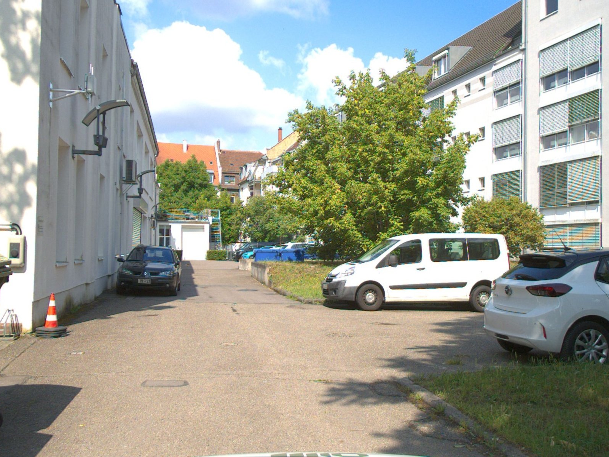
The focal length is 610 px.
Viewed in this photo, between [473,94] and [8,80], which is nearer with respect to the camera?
[8,80]

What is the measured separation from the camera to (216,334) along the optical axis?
1002 cm

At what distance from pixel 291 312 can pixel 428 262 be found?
418cm

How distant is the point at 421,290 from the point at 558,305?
8.31 meters

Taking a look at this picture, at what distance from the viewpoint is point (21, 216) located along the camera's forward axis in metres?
10.0

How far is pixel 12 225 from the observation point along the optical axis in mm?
10004

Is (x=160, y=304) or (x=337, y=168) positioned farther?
(x=337, y=168)

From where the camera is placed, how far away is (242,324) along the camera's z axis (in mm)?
11630

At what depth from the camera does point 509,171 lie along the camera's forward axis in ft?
121

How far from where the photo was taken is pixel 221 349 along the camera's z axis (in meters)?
8.59

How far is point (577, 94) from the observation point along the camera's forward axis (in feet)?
107

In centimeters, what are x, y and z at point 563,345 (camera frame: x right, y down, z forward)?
(303, 131, 730)

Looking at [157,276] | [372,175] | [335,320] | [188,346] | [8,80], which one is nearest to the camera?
[188,346]

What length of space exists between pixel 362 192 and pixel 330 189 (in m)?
1.30

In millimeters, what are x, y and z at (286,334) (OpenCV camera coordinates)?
(-302, 1653, 10027)

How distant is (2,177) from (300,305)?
8.31 metres

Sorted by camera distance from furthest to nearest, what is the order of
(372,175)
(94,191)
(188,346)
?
(372,175) → (94,191) → (188,346)

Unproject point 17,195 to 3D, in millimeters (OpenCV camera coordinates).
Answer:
(-4753, -511, 10030)

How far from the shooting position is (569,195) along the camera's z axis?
3212 cm

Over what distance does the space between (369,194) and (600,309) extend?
15.9m

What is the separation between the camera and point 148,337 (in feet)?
32.0

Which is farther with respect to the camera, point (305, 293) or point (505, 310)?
point (305, 293)

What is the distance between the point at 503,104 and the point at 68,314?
31.9 metres
